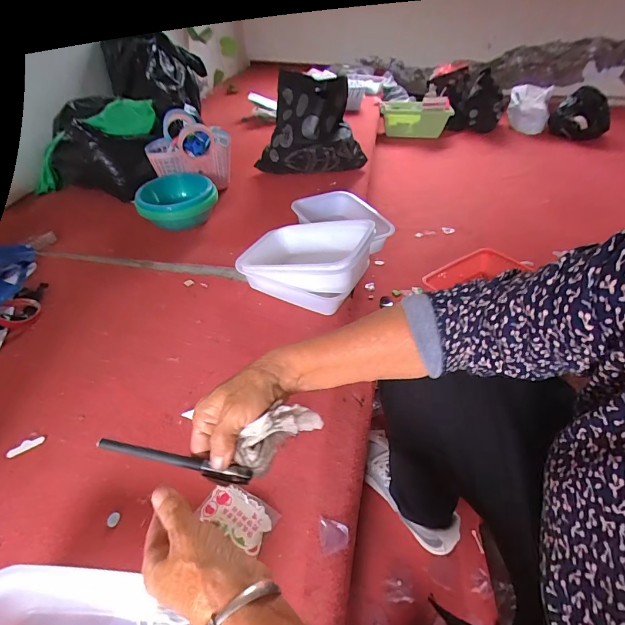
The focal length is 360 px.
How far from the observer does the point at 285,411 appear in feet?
1.13

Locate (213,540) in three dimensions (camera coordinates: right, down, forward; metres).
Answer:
(-0.069, 0.159, 0.250)

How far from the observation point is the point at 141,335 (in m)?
0.79

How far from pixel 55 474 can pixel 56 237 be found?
803 millimetres

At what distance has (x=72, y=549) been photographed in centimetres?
49.2

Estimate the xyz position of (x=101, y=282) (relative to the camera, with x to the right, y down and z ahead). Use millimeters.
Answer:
(-543, -77, 925)

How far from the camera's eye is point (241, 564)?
0.787 ft

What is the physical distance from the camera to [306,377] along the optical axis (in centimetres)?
35.5

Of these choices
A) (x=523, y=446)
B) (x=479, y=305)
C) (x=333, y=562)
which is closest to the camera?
(x=479, y=305)

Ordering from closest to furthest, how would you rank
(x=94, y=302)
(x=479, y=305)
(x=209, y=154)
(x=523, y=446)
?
(x=479, y=305) → (x=523, y=446) → (x=94, y=302) → (x=209, y=154)

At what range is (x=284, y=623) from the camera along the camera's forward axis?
220mm

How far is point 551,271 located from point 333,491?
443mm

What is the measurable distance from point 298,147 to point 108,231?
0.66 metres

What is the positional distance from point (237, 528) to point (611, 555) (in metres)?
0.44

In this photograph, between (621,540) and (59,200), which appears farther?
(59,200)

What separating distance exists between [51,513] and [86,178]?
110.1 centimetres

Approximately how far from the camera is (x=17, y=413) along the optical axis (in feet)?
2.11

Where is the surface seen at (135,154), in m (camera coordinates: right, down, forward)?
(-0.587, -0.523, 1.187)

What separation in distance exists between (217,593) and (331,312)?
62.3cm

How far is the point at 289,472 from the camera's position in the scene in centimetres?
56.8

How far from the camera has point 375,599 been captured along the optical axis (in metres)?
0.58

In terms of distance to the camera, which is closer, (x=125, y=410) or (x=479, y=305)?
(x=479, y=305)

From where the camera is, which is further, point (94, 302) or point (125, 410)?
point (94, 302)
